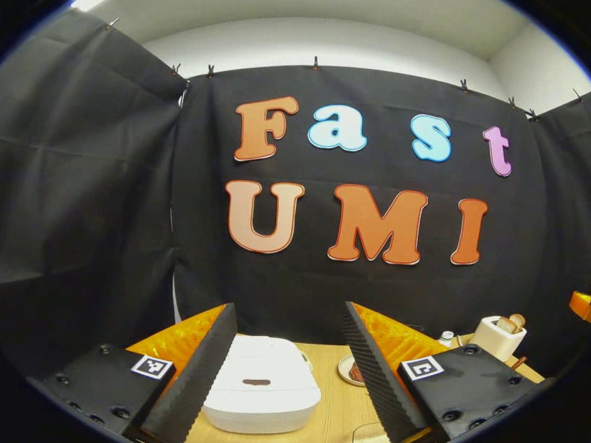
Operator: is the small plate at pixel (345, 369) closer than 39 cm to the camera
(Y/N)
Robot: N
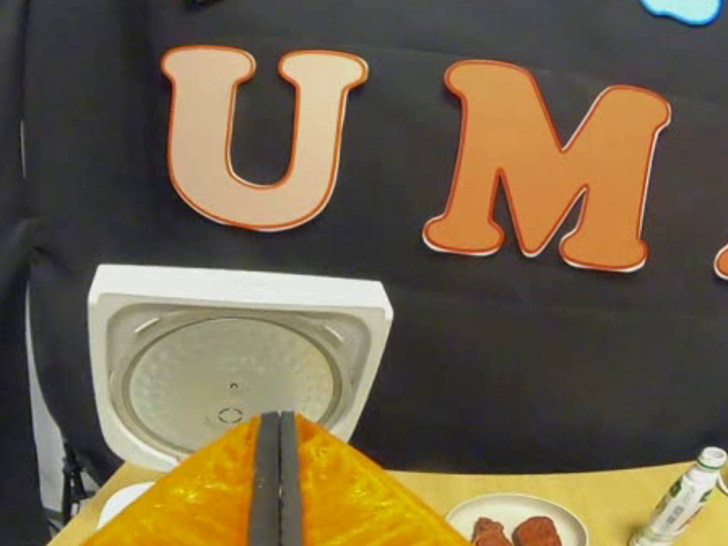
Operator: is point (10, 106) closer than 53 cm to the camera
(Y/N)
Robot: N
